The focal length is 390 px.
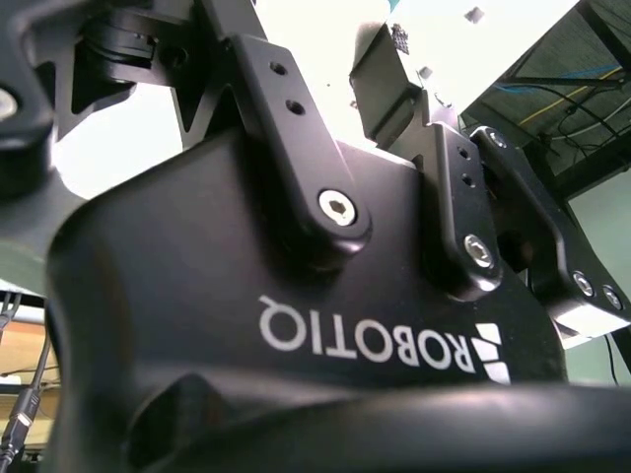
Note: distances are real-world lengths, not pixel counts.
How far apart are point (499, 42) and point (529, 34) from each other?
0.015 m

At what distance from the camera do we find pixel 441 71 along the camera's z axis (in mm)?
218

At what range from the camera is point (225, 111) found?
0.098 m

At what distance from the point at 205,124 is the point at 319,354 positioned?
70 millimetres

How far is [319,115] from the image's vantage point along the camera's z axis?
8.9 centimetres

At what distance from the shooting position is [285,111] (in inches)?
3.33

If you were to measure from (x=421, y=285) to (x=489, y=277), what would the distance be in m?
0.015

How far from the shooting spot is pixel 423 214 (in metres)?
0.098

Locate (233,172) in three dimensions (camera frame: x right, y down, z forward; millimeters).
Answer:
(-16, -12, 78)

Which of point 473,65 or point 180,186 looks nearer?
point 180,186

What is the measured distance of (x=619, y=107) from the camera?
1.189 metres

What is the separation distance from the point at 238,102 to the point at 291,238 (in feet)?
0.126

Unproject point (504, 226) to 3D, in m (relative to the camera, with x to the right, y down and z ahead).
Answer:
(0.062, -0.003, 0.127)

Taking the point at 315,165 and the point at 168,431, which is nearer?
the point at 168,431

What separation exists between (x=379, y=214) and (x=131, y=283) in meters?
0.055

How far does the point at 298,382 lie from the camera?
0.198 ft

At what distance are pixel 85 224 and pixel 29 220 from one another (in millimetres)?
21

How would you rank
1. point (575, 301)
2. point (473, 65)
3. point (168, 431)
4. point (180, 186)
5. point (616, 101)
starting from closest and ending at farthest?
1. point (168, 431)
2. point (180, 186)
3. point (575, 301)
4. point (473, 65)
5. point (616, 101)

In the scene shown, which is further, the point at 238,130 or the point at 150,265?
the point at 238,130

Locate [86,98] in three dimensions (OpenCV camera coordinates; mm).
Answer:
(-68, -41, 115)

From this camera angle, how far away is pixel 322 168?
79 millimetres

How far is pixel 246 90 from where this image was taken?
0.086 metres

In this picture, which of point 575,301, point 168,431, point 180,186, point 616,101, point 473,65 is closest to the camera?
point 168,431
